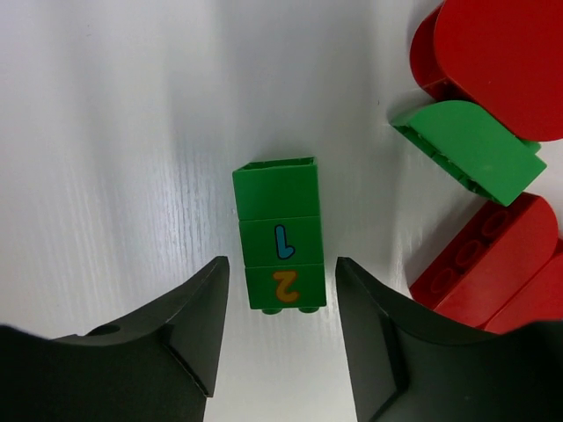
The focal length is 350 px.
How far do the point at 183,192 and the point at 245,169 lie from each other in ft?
0.148

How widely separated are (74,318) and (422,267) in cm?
18.5

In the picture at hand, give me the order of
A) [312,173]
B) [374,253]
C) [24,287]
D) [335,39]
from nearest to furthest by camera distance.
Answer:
[312,173]
[335,39]
[374,253]
[24,287]

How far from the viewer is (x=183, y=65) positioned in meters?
0.149

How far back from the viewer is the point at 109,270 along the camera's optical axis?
17.8cm

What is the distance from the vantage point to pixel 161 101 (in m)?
0.154

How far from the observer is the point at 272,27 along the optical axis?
0.143 meters

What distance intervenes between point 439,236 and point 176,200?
0.125 meters

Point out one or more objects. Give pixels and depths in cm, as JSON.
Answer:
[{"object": "curved green lego", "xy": [471, 149], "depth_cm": 11.9}]

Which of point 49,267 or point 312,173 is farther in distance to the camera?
point 49,267

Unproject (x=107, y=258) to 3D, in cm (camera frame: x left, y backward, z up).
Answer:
(9.3, -17.7, -2.2)

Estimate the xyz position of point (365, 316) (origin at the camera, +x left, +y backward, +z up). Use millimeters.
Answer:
(-21, -94, -27)

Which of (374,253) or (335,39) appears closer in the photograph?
(335,39)

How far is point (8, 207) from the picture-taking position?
6.83 inches

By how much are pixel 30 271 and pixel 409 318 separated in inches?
7.64

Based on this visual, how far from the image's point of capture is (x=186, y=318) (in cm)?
8.4

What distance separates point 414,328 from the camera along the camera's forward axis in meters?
0.073

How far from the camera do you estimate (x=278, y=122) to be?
152 millimetres
